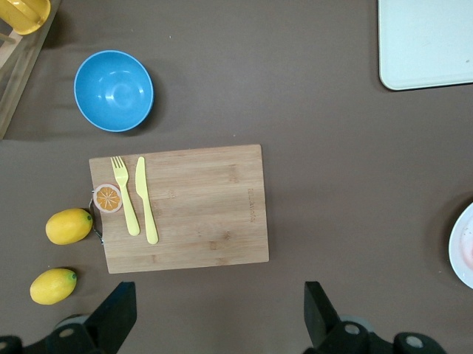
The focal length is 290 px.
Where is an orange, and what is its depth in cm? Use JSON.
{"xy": [107, 195], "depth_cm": 55.0}
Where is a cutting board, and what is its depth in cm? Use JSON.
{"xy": [205, 191], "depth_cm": 55.4}
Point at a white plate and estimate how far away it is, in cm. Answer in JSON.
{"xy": [460, 246], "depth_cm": 57.6}
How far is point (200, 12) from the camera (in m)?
0.515
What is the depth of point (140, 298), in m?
0.603
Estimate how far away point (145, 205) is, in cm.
55.6
